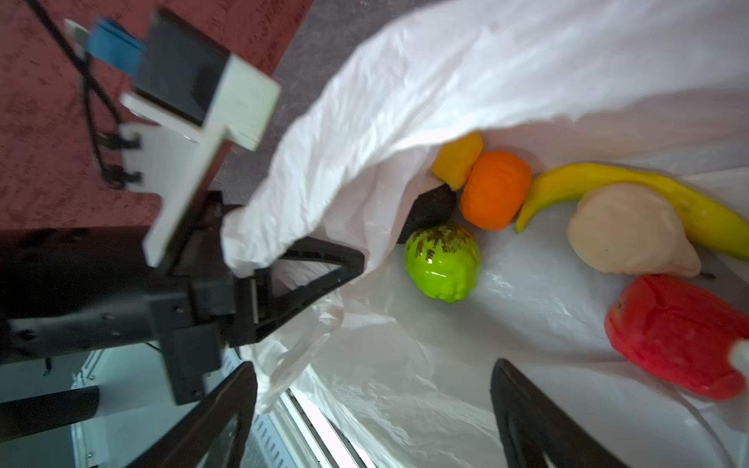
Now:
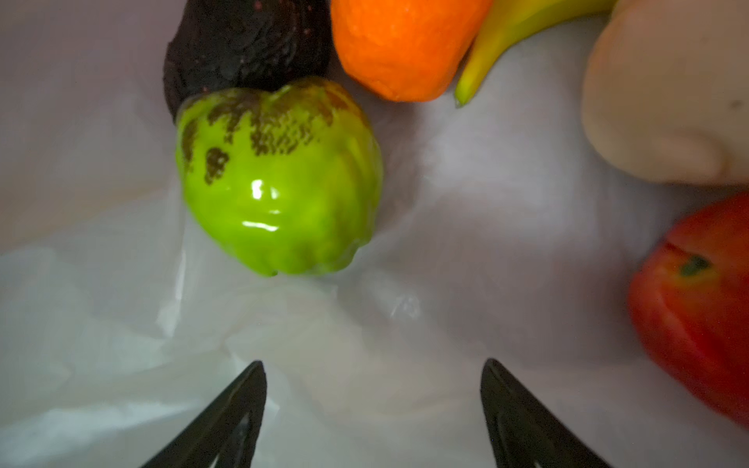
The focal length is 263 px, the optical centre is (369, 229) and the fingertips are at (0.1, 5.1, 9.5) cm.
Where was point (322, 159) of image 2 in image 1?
[463, 254]
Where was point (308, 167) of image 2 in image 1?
[459, 257]
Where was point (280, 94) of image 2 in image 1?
[448, 233]
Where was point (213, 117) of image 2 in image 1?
[428, 240]
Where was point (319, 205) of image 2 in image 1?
[462, 270]
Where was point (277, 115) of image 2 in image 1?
[449, 240]
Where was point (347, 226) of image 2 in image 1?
[470, 279]
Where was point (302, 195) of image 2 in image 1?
[457, 266]
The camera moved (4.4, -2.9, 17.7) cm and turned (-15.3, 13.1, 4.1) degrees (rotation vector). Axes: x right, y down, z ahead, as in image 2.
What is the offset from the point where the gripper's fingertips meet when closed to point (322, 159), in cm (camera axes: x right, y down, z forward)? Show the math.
In image 1: (463, 254)
Lens distortion: small
With the camera's turn undone = (463, 254) rotated by (15.3, -13.1, -4.1) degrees = (399, 179)
Shift in x = 399 − 322 = 77 px
Pixels from centre = 399 − 369 = 30 px
Depth = (focal length × move right − pixels from centre × move ahead) / shift = (263 × 4.4 − 30 × 17.7) / 77 = (1157.2 − 531) / 77 = 626.2 / 77 = 8.1 cm
Right of the camera ≈ -1.5 cm
Down from the camera ≈ -2.0 cm
Offset = (right, down, depth) − fingertips = (-1.5, -2.0, 8.1) − (0.1, 5.1, 9.5) = (-1.6, -7.1, -1.4) cm
Is that point where the fingertips would close? no
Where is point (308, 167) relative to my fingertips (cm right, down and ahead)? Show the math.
In image 1: (459, 257)
Lens distortion: small
With the camera's turn undone = (459, 257) rotated by (15.3, -13.1, -4.1) degrees = (395, 182)
Shift in x = 395 − 308 = 87 px
Pixels from centre = 395 − 369 = 26 px
Depth = (focal length × move right − pixels from centre × move ahead) / shift = (263 × 4.4 − 26 × 17.7) / 87 = (1157.2 − 460.2) / 87 = 697 / 87 = 8.0 cm
Right of the camera = (x − centre x) × depth / focal length = (308 − 369) × 8.0 / 263 = -1.9 cm
Down from the camera = (y − centre y) × depth / focal length = (167 − 229) × 8.0 / 263 = -1.9 cm
Offset = (right, down, depth) − fingertips = (-1.9, -1.9, 8.0) − (0.1, 5.1, 9.5) = (-2.0, -7.0, -1.5) cm
Is that point where the fingertips would close? no
